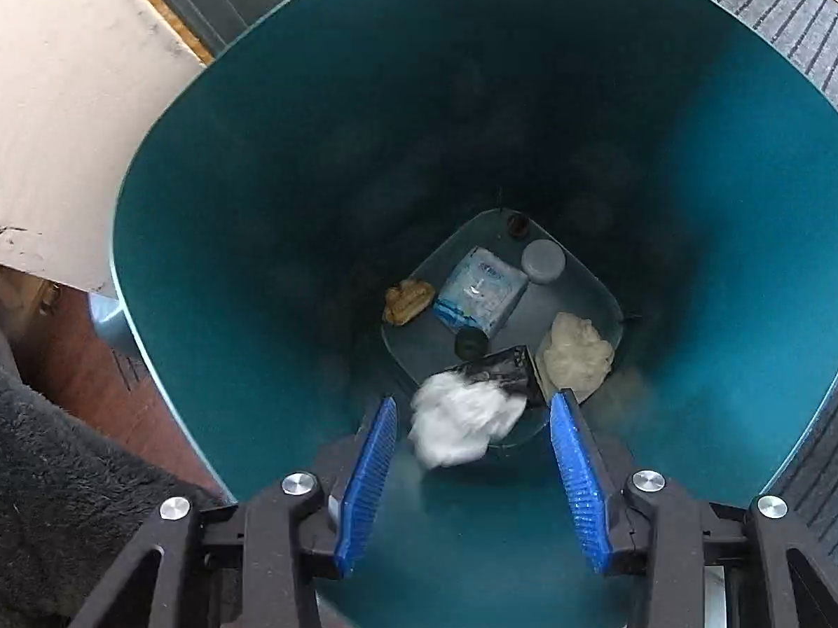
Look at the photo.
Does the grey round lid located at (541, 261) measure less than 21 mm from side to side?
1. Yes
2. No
2
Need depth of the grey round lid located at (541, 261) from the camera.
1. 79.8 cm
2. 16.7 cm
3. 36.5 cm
3
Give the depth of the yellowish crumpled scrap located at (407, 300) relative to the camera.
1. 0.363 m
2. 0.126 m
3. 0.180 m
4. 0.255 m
1
